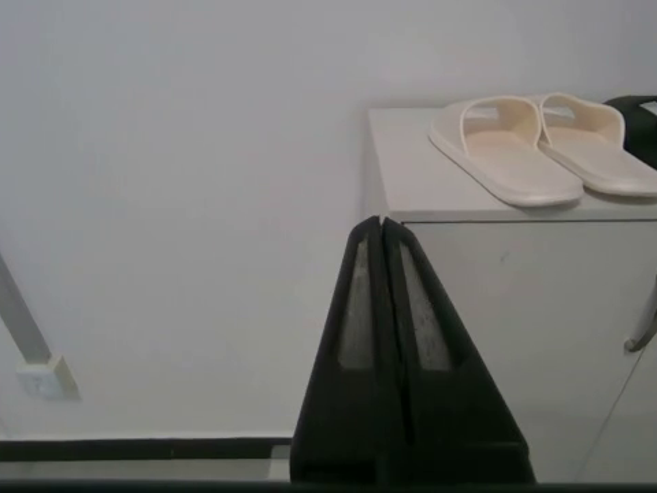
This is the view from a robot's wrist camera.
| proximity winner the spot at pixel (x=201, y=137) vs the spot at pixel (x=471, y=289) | spot at pixel (x=471, y=289) |
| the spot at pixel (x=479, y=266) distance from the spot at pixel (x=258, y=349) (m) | 0.39 |
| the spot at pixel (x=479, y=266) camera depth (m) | 0.27 |
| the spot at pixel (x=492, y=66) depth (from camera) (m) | 0.41 |
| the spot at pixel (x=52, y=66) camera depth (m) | 0.41 |
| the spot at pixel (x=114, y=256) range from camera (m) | 0.51 |
